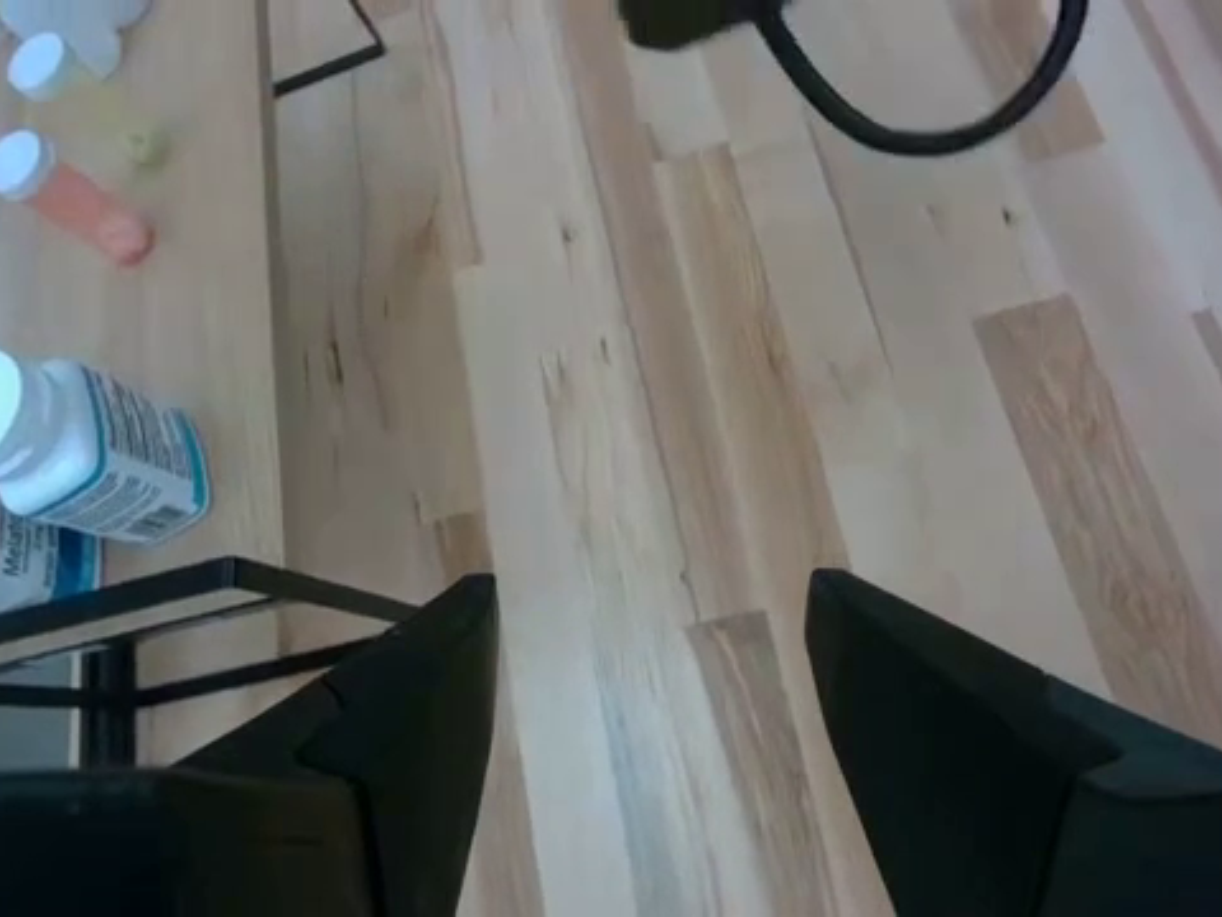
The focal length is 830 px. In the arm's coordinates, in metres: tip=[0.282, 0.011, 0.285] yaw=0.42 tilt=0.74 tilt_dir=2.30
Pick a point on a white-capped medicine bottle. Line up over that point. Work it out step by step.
White-capped medicine bottle: pixel (90, 457)
Going straight down, the gripper lands at: (774, 719)
Offset right in the image ≈ -0.196 m
Offset up in the image ≈ 0.073 m
Image right, in the arm's axes = (cos(yaw), sin(yaw)) = (cos(0.42), sin(0.42)) = (0.913, 0.408)
Image up, in the arm's axes = (-sin(yaw), cos(yaw)) = (-0.408, 0.913)
Move = offset right × image right + offset up × image up = -0.196 × (0.913, 0.408) + 0.073 × (-0.408, 0.913) = (-0.209, -0.013) m
Target = tip + move = (0.282, 0.011) + (-0.209, -0.013) = (0.073, -0.002) m
Distance to move = √((-0.209)² + (-0.013)²) = 0.209 m
Lined up to begin with (within 0.02 m)? 0.209 ≥ 0.02, so no
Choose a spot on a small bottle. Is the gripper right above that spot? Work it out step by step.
Small bottle: pixel (34, 179)
Going straight down, the gripper lands at: (774, 719)
Offset right in the image ≈ -0.247 m
Offset up in the image ≈ 0.192 m
Image right, in the arm's axes = (cos(yaw), sin(yaw)) = (cos(0.42), sin(0.42)) = (0.913, 0.408)
Image up, in the arm's axes = (-sin(yaw), cos(yaw)) = (-0.408, 0.913)
Move = offset right × image right + offset up × image up = -0.247 × (0.913, 0.408) + 0.192 × (-0.408, 0.913) = (-0.304, 0.075) m
Target = tip + move = (0.282, 0.011) + (-0.304, 0.075) = (-0.022, 0.086) m
Distance to move = √((-0.304)² + 0.075²) = 0.313 m
Lined up (within 0.02 m)? 0.313 ≥ 0.02, so no
